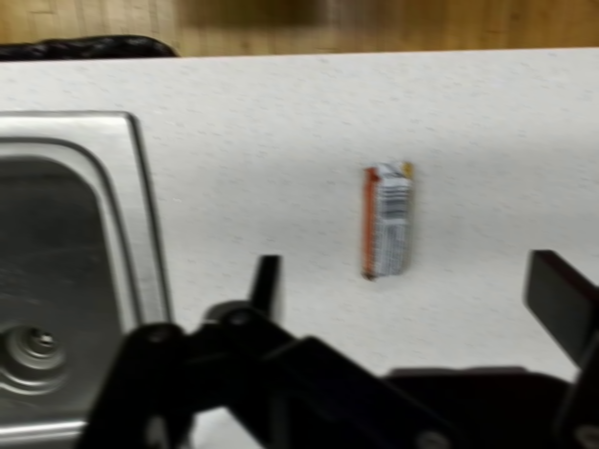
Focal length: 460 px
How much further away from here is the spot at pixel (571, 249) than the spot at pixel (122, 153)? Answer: 6.9 centimetres
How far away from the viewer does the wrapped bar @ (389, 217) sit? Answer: 42.7 centimetres
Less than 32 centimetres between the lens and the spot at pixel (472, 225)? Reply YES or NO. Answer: NO
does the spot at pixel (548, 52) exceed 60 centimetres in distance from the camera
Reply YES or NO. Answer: NO
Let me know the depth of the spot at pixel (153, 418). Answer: 8.6 centimetres
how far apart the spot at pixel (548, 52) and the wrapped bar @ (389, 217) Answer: 21.2 centimetres
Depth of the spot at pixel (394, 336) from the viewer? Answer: 50.1 centimetres
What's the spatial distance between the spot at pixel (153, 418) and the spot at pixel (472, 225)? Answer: 43.2 centimetres
